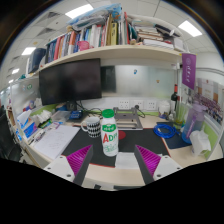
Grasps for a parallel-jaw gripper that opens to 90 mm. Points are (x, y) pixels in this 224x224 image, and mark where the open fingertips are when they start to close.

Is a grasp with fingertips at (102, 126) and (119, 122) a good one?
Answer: No

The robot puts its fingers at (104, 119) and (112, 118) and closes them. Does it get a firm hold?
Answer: No

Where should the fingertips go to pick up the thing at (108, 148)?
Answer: [[99, 121], [117, 119]]

